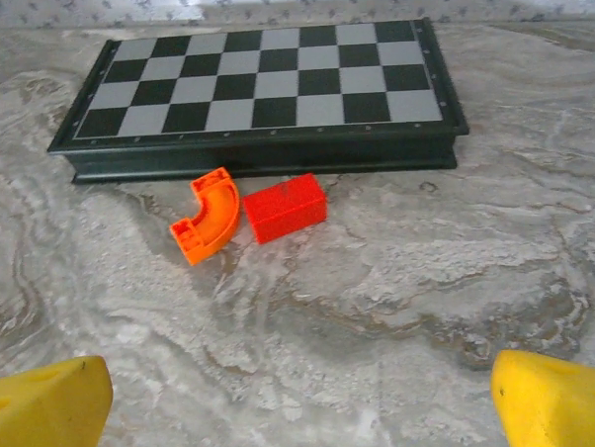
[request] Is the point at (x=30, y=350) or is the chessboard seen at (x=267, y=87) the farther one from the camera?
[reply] chessboard seen at (x=267, y=87)
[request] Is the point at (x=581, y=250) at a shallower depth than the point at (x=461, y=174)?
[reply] yes
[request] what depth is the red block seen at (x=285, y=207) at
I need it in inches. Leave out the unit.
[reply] 11.5
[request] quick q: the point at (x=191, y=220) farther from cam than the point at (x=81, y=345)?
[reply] yes
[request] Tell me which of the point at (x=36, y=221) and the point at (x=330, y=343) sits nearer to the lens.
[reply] point at (x=330, y=343)
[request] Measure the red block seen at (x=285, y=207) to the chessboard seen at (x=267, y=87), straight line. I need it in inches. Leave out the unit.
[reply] 5.2
